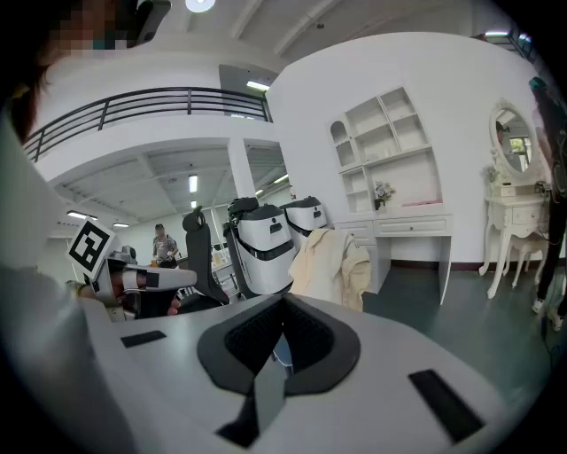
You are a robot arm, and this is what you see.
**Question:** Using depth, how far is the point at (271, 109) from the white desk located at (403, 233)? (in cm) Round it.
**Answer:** ~302 centimeters.

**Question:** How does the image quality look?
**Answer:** Wide-angle distortion, dark corners, slightly soft

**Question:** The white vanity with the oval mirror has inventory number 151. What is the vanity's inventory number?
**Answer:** 151

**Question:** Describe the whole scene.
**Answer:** A wide-angle view shows a large white room with a dark green floor and a black-railed balcony above. A white desk with shelves and a vanity with an oval mirror stand along the right wall, while large white and black machines, a dark chair and a draped cream garment are near the middle. A person is visible in the background, another is partly in view at the right edge, and a black gripper fills the foreground.

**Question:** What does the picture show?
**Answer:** A robot gripper's fisheye view of a bright indoor room with white furniture, large white and black machines and a balcony.

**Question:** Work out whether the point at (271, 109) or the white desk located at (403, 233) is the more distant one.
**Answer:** The point at (271, 109).

